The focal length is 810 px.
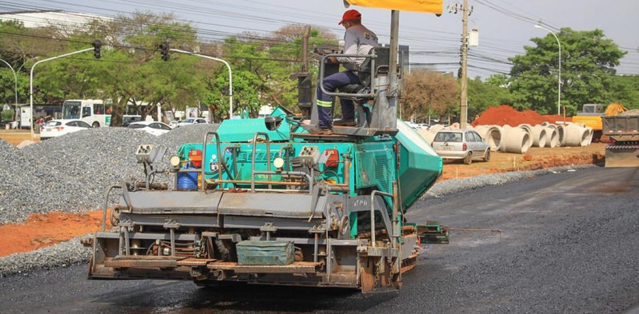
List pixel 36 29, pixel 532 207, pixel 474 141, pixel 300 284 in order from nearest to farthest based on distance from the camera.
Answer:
pixel 300 284, pixel 532 207, pixel 474 141, pixel 36 29

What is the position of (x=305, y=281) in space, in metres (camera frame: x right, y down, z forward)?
(-0.12, 1.09, 7.14)

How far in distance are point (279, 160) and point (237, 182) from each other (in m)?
0.60

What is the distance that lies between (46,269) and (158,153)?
12.3ft

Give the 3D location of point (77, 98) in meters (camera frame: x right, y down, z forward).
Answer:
(-20.63, -4.95, 69.38)

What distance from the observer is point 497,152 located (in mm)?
41156

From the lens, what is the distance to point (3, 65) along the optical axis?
258ft

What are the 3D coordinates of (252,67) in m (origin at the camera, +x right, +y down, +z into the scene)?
(-4.85, -6.51, 58.84)

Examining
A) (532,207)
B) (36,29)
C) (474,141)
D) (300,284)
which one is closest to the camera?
(300,284)

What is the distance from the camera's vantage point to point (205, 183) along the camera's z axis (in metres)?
7.79

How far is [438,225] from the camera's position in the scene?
36.0 ft

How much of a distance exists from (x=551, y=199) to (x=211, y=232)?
14.2 meters

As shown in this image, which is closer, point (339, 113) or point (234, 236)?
point (234, 236)

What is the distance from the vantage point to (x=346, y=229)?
741 cm

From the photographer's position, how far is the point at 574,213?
16.8m

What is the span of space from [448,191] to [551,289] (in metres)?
13.4

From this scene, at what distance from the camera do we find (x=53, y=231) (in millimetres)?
14969

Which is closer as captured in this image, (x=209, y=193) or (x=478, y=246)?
(x=209, y=193)

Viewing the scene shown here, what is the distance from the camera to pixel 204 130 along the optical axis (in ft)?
106

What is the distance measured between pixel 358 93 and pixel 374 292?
6.70ft

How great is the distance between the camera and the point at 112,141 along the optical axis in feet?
85.8

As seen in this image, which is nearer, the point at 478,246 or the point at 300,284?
the point at 300,284

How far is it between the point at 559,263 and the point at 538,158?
26827 mm
